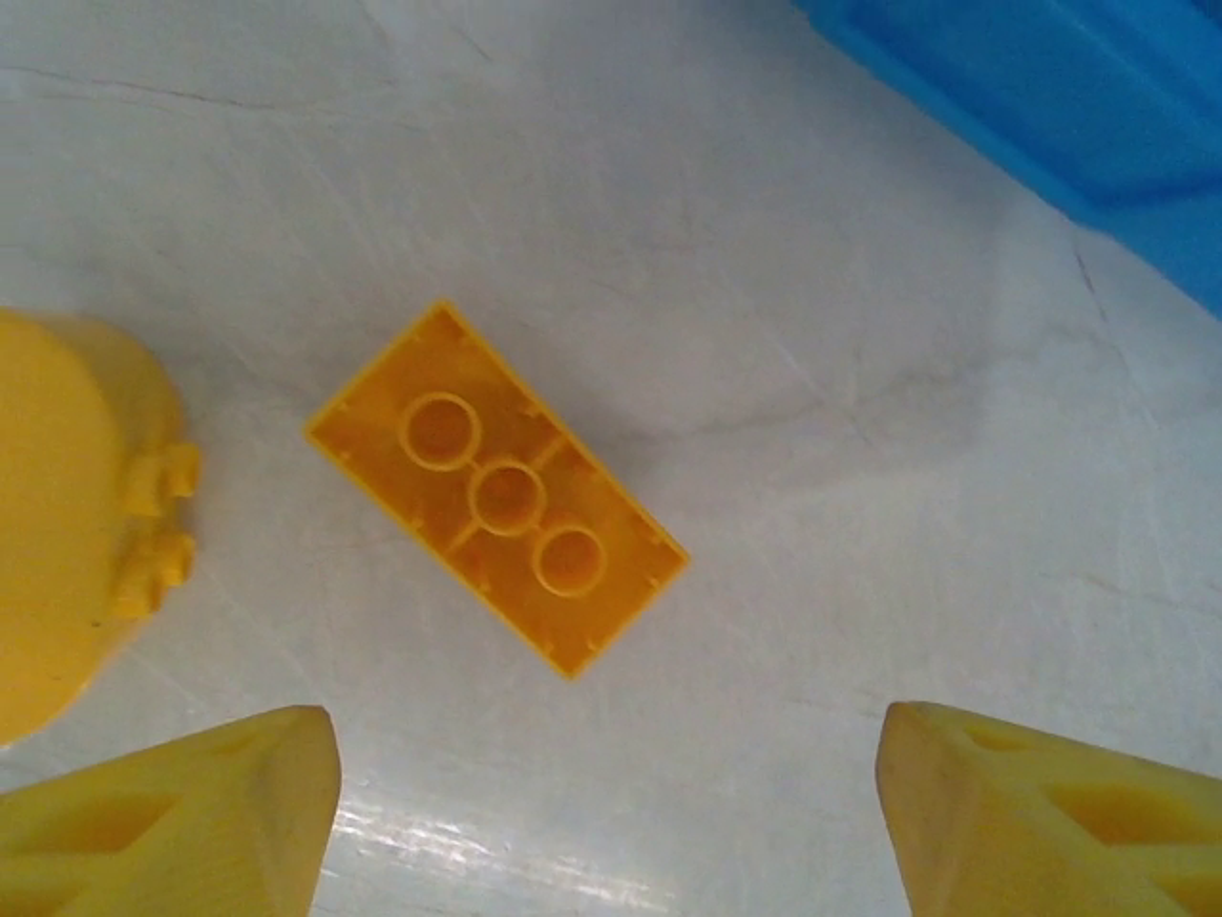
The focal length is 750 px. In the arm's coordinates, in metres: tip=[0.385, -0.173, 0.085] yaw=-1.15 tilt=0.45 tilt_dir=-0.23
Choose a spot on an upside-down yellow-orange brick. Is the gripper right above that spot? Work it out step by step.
Upside-down yellow-orange brick: at (497, 486)
Going straight down, the gripper lands at: (538, 638)
Gap right in the picture: about -0.007 m
Gap up in the picture: about 0.027 m
Picture right, in the arm's axes = (cos(yaw), sin(yaw)) = (cos(-1.15), sin(-1.15)) = (0.408, -0.913)
Picture up, in the arm's axes = (-sin(yaw), cos(yaw)) = (0.913, 0.408)
Move = gap right * picture right + gap up * picture up = -0.007 * (0.408, -0.913) + 0.027 * (0.913, 0.408) = (0.022, 0.017) m
Target = tip + move = (0.385, -0.173) + (0.022, 0.017) = (0.407, -0.156) m
Length of the move = sqrt(0.022^2 + 0.017^2) = 0.028 m
Lined up (within 0.02 m)? 0.028 >= 0.02, so no
